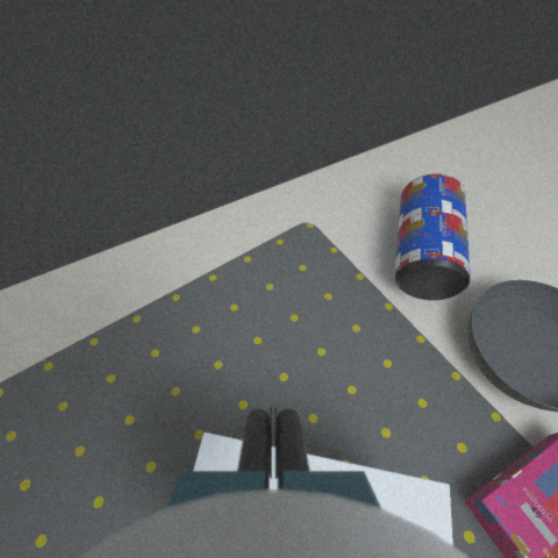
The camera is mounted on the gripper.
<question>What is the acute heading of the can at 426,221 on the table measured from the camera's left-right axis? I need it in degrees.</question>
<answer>77 deg</answer>
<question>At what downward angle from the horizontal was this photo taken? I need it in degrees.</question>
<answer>57 deg</answer>
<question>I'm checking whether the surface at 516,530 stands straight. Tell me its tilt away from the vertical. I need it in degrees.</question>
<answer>90 deg</answer>
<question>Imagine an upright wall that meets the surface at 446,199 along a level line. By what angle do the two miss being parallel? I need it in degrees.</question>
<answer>84 deg</answer>
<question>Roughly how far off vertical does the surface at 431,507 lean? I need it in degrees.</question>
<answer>90 deg</answer>
